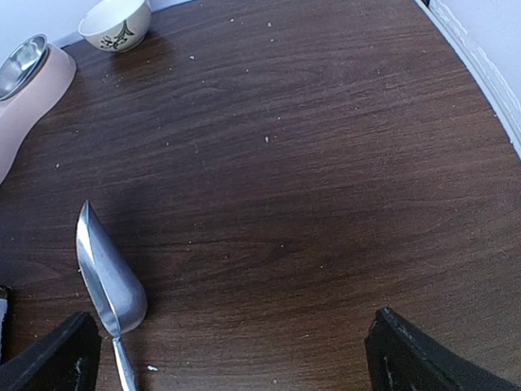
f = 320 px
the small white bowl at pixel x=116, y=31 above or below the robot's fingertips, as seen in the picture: above
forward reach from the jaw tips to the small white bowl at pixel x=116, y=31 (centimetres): 38
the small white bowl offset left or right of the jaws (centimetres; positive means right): -16
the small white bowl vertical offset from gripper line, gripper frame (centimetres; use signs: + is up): 9
